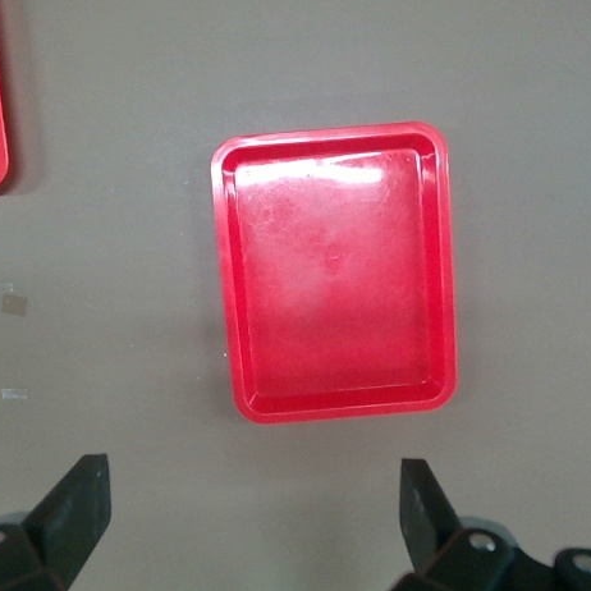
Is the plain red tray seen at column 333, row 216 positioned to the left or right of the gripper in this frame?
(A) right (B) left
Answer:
(A)
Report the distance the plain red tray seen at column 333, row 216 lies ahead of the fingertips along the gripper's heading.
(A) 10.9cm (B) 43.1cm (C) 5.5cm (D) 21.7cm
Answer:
(B)
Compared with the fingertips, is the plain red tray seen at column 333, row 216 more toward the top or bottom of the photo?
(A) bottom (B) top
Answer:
(B)
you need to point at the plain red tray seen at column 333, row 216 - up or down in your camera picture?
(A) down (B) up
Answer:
(B)
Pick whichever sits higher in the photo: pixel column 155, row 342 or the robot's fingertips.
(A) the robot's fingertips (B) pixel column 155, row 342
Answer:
(B)
